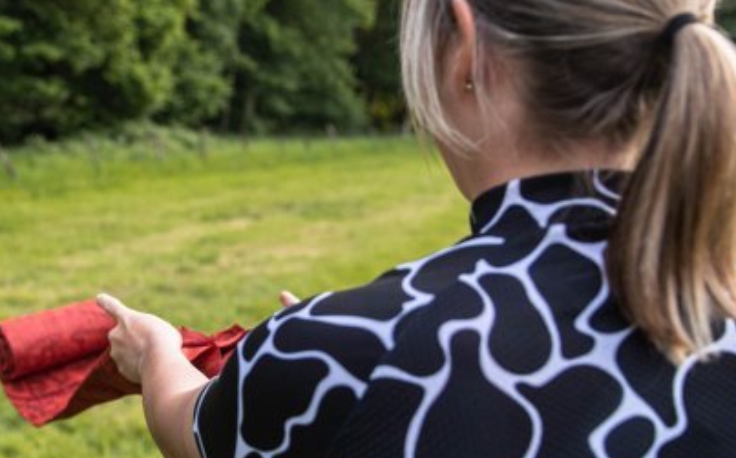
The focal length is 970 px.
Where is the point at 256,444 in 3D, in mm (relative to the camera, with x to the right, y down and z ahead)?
(-122, 237, 1052)

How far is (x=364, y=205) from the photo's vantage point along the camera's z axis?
16.9m

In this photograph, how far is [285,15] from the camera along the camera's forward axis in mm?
40423

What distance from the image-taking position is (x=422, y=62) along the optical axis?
1.17 metres

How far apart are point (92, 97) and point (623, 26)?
27.3m

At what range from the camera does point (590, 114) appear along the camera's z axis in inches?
43.9

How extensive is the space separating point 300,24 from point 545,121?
4044 centimetres

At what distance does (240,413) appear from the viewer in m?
1.05

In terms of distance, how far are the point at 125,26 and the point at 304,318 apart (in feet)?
87.0

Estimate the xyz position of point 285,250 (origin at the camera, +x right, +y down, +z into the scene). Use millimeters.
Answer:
(-1008, 266, 11762)

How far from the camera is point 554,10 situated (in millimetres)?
1070

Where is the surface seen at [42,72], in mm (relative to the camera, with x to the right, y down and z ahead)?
(-9018, -4388, 26116)

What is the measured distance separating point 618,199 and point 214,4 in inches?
1332

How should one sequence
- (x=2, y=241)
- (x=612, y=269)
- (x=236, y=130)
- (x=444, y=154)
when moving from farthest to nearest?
(x=236, y=130), (x=2, y=241), (x=444, y=154), (x=612, y=269)

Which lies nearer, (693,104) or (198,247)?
(693,104)

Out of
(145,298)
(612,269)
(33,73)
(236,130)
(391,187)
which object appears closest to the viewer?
(612,269)

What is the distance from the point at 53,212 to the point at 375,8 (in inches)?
1362

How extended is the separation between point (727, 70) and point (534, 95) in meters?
0.19

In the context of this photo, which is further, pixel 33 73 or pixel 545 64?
pixel 33 73

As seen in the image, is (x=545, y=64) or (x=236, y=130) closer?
(x=545, y=64)

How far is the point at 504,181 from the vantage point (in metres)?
1.13

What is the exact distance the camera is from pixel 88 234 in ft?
40.3

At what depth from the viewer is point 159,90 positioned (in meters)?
27.8
